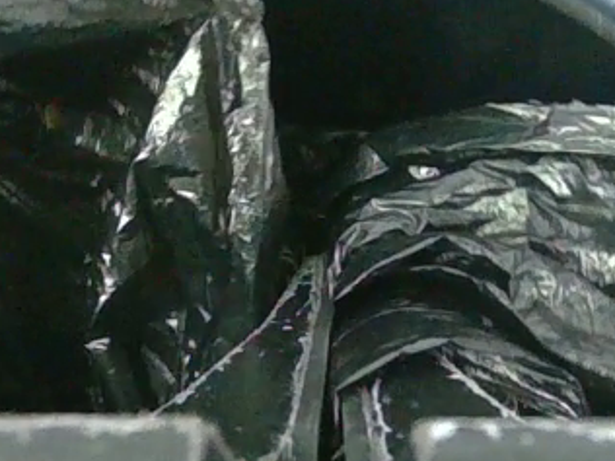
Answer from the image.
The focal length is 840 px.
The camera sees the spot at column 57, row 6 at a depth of 111 mm.
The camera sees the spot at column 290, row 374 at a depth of 93 mm.
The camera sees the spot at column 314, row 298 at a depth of 120 mm.
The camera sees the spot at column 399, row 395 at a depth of 85 mm.
